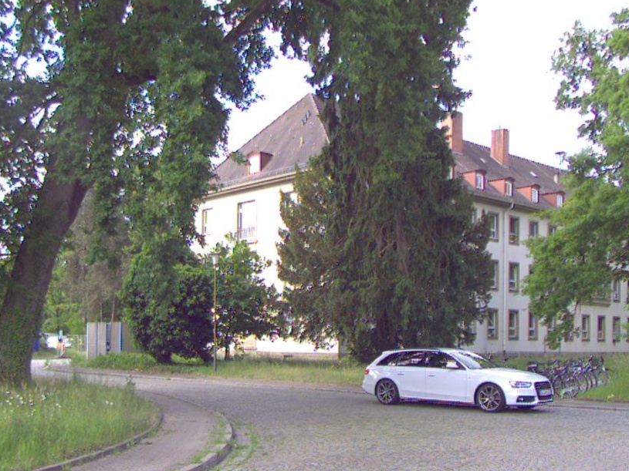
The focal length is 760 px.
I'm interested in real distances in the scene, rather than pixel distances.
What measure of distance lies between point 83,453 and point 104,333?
138 feet

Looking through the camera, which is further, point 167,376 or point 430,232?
point 430,232

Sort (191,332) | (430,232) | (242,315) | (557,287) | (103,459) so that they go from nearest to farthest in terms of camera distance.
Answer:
1. (103,459)
2. (430,232)
3. (191,332)
4. (242,315)
5. (557,287)

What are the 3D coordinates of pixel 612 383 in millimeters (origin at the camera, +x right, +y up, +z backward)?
(8443, -4168, -23292)

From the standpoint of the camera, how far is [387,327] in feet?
121

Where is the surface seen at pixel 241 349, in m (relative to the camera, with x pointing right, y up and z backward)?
(-4.18, -6.19, -42.78)

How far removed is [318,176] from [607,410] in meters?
21.1

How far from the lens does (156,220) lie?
13.5m

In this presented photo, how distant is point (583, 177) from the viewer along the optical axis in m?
42.7

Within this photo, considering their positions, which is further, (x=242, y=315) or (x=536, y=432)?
(x=242, y=315)

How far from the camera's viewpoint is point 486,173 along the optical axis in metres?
66.2

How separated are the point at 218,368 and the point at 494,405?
1765 cm

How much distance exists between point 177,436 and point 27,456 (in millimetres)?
3377

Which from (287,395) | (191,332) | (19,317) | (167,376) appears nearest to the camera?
(19,317)

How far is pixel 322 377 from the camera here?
2931cm

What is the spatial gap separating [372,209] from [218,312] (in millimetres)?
12536

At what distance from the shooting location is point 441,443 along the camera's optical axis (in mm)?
11556

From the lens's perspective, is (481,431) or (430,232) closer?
(481,431)

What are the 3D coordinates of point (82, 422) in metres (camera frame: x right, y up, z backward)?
(-3.31, -2.55, -10.38)

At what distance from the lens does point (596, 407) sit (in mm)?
18326

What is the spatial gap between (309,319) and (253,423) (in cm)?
2122

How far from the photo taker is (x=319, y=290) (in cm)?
3450

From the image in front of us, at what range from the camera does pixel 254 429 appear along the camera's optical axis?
13.1 m
